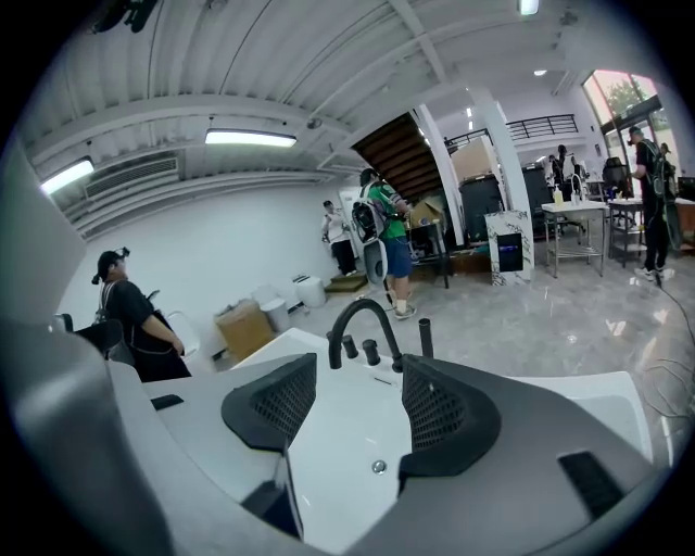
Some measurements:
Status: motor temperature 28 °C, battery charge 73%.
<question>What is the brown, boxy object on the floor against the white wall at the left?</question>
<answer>A cardboard box</answer>
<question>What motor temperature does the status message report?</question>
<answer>The status message reports a motor temperature of 28 °C.</answer>
<question>Which is further off, the point at x=234, y=268 or the point at x=346, y=354?</question>
<answer>the point at x=234, y=268</answer>
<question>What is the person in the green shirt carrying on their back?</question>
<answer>The person in the green shirt has a backpack on their back.</answer>
<question>What's the camera depth reading for the point at x=450, y=181 in centimetres? A rough figure will do. Don't use digits.</question>
<answer>two hundred twelve centimetres</answer>
<question>The faucet at x=338, y=335 — depth in centimetres? A rough figure will do. Don't use digits.</question>
<answer>thirty centimetres</answer>
<question>Estimate the camera's range to the point at x=226, y=353. (Unit: centimetres) A rough figure will do. Don't use digits.</question>
<answer>two hundred six centimetres</answer>
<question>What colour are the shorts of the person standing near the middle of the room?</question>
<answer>The shorts are blue.</answer>
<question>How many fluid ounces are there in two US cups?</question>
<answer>There are 16 US fluid ounces in two US cups.</answer>
